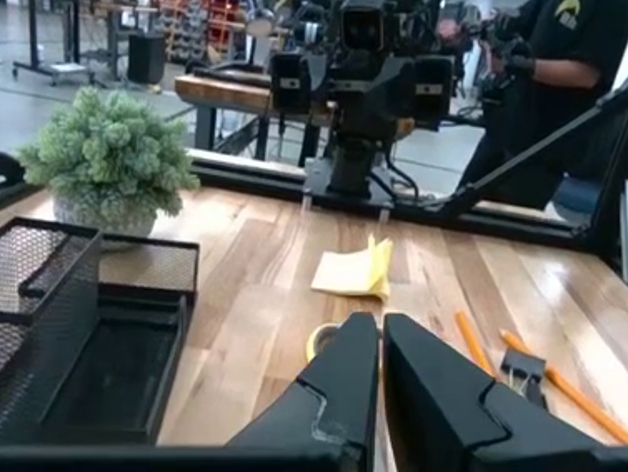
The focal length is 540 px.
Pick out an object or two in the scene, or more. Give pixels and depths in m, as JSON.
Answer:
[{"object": "person", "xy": [562, 42], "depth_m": 1.740}]

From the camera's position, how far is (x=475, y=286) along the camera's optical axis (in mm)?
594

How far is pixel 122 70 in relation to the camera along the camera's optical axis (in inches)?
204.79

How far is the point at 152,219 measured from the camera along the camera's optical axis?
52.6 centimetres

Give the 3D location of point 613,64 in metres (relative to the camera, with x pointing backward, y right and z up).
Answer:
(-1.703, 0.974, 0.557)

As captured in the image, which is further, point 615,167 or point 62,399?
point 615,167

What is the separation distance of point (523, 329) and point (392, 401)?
0.471 metres

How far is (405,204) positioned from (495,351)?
0.328m

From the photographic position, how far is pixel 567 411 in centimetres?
40.1

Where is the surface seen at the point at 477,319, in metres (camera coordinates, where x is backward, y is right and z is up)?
(-0.520, 0.161, -0.082)

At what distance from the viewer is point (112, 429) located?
308 millimetres

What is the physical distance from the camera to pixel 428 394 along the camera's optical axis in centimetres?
7.1

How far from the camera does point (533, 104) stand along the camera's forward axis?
1.815 metres

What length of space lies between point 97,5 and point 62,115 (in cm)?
512.9

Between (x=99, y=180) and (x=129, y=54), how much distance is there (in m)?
5.048

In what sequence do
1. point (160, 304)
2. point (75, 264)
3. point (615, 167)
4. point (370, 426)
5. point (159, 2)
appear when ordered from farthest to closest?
point (159, 2), point (615, 167), point (160, 304), point (75, 264), point (370, 426)

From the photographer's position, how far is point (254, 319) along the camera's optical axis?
0.463m

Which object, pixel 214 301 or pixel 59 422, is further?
pixel 214 301
